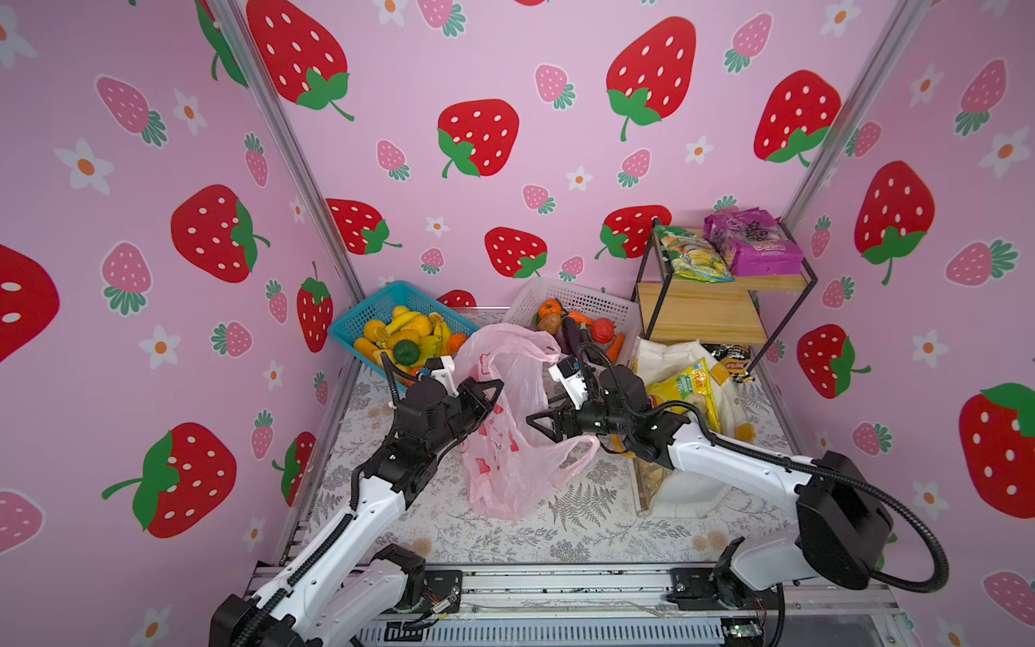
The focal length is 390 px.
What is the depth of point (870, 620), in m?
0.728
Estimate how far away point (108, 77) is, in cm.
51.8
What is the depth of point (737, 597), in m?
0.660
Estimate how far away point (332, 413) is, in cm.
106.5
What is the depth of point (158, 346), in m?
0.579
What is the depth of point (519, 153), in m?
0.917
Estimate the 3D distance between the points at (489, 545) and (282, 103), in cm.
101.5
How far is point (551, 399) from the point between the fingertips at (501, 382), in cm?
10.4
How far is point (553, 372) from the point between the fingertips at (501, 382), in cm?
11.4
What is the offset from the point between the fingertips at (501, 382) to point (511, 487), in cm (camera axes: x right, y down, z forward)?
2.0, 20.9, 1.7
